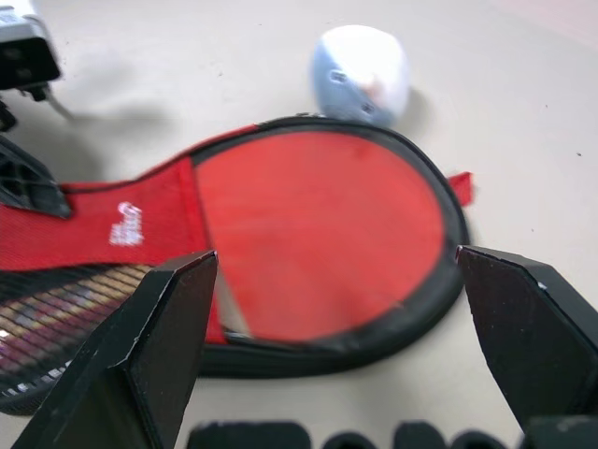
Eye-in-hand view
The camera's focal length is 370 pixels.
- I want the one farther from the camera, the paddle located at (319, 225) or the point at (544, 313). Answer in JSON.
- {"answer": "paddle located at (319, 225)"}
